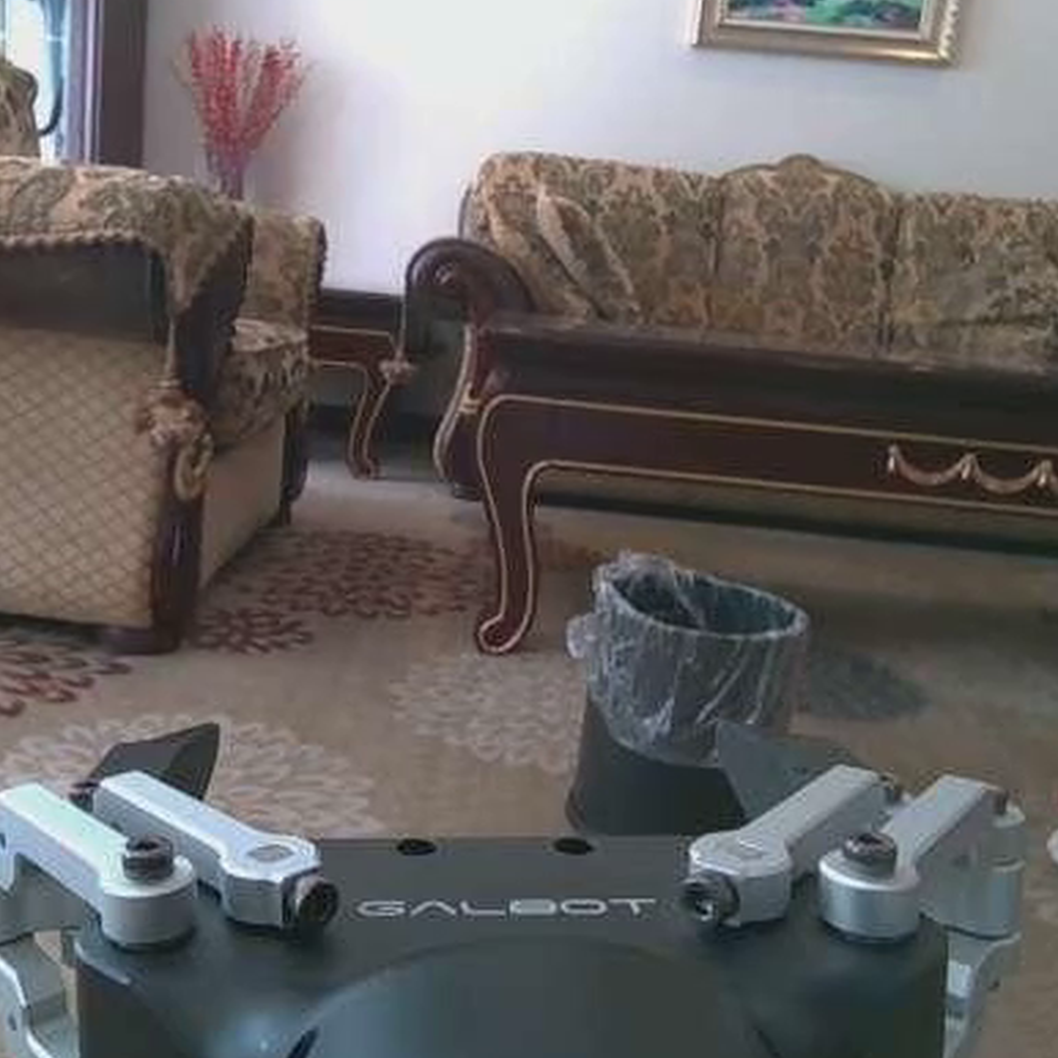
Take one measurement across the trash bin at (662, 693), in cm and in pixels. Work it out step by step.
Real span ≈ 20.9 cm
Edge pixels: (587, 693), (796, 693)
Span in the image = 796 - 587 = 209 px
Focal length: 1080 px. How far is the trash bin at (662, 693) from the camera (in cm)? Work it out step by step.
Distance from the camera = focal length * real span / span in the image = 1080 * 20.9 / 209 = 108.0 cm
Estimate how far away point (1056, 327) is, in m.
3.048
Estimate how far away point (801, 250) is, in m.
3.282
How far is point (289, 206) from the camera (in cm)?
364.8
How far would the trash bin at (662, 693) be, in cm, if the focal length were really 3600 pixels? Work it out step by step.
Distance from the camera = focal length * real span / span in the image = 3600 * 20.9 / 209 = 360.0 cm
